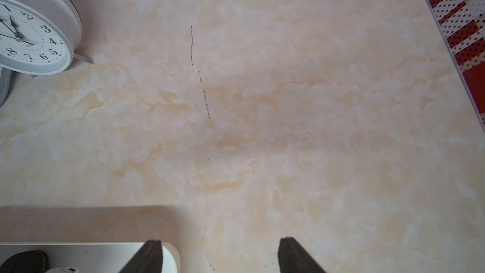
Determine how far the end effector tips are from the white alarm clock at (x=22, y=29).
A) 31.5 centimeters
B) 52.0 centimeters
C) 85.8 centimeters
A) 31.5 centimeters
